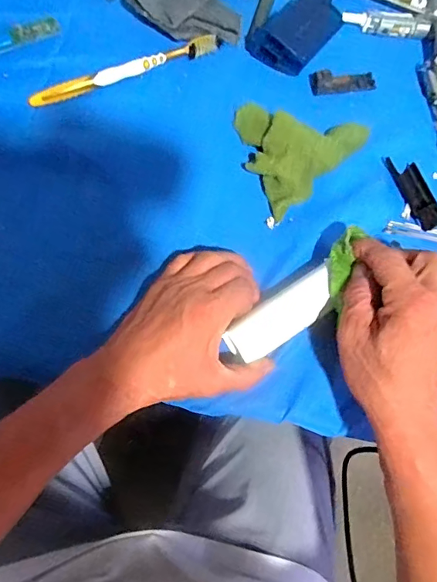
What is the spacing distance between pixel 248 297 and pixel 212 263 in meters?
0.043

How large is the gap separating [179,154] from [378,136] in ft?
0.599

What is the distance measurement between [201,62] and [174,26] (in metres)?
0.038

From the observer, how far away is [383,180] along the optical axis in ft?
1.328

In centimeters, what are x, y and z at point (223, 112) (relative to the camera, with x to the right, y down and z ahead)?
(0.4, -16.6, 42.0)

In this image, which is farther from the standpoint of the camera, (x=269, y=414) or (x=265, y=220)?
(x=265, y=220)

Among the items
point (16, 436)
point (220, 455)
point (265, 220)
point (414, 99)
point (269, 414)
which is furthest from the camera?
point (220, 455)

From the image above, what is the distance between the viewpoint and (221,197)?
39.0 cm

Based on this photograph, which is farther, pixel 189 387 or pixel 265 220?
pixel 265 220

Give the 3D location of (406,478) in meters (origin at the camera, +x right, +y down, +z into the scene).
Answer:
(0.116, 0.116, 0.274)

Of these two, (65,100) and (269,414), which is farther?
(65,100)

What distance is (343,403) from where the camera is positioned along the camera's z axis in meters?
0.350

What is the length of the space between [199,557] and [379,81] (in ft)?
1.578

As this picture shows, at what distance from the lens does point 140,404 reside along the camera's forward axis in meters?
0.301

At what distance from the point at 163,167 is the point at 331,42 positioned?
208mm

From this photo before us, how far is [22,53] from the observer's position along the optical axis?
0.422 metres

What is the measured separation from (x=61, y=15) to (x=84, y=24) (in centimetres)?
2.4

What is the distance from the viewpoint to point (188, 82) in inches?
16.77

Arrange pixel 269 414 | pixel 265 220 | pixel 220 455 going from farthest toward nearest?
1. pixel 220 455
2. pixel 265 220
3. pixel 269 414

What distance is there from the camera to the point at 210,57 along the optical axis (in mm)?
432

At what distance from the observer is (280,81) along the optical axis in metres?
0.433

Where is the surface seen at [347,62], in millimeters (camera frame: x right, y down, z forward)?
(123, -218, 440)

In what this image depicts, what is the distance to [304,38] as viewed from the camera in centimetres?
42.1
